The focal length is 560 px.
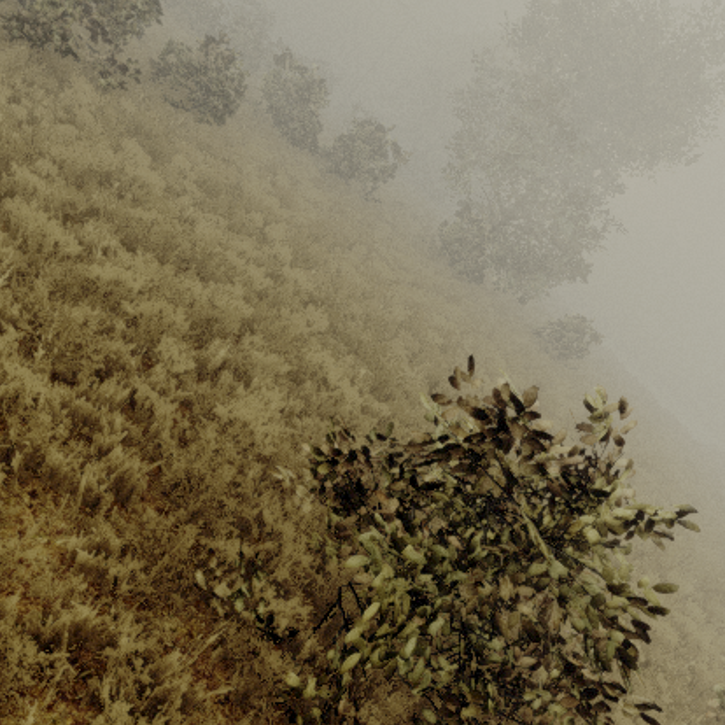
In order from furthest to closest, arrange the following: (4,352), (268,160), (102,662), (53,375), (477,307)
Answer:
(477,307) → (268,160) → (53,375) → (4,352) → (102,662)

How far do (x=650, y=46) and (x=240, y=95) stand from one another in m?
15.7

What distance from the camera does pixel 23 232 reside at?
6384 millimetres

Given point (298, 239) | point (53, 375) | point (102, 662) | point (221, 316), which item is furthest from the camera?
point (298, 239)

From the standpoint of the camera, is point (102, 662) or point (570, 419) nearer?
point (102, 662)

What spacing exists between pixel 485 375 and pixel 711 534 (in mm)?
8317

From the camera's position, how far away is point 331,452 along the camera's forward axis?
13.0ft

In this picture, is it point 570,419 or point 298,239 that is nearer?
point 298,239

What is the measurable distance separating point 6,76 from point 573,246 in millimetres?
20806

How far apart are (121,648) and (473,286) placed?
69.5 feet

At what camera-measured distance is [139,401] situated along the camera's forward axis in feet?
17.7

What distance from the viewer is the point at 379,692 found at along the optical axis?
406 cm

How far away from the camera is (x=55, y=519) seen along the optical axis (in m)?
4.07

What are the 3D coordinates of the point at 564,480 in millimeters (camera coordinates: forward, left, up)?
(3094, -1169, -684)

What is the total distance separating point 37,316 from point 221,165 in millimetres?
7698

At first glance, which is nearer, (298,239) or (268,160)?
(298,239)

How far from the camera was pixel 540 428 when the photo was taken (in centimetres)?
341

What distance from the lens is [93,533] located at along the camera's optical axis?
4.10 meters

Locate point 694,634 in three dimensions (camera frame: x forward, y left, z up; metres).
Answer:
(8.49, -5.47, -4.48)

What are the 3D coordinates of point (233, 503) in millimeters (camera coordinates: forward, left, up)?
(4592, 1030, -1159)

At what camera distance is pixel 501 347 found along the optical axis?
57.9 feet

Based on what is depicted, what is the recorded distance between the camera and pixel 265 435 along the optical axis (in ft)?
19.0
